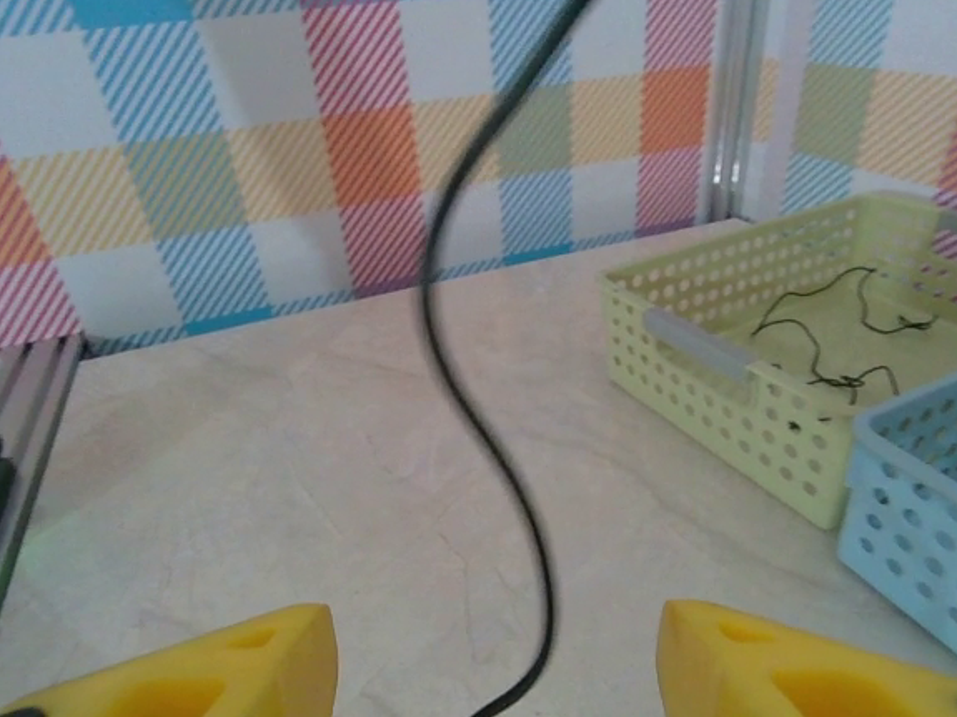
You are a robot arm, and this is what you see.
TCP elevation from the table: 0.180 metres
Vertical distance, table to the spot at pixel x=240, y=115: 0.171 metres
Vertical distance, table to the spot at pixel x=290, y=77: 0.196 metres
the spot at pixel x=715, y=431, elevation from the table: 0.021 metres
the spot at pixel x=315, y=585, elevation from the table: 0.000 metres
